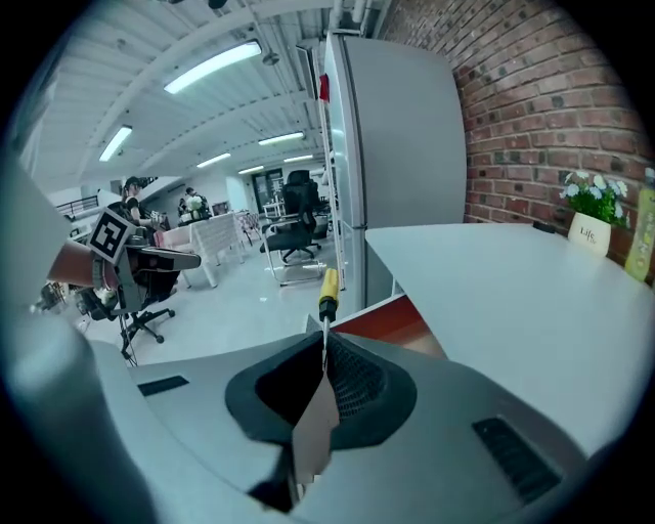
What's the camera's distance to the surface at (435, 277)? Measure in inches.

approximately 5.4 inches

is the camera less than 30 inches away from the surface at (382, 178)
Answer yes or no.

yes

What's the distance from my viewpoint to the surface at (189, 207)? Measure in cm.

approximately 133.5 centimeters

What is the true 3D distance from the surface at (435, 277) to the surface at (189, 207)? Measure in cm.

approximately 210.9 centimeters

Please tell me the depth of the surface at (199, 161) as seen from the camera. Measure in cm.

approximately 353.0 centimeters

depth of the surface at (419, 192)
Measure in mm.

approximately 529 millimeters

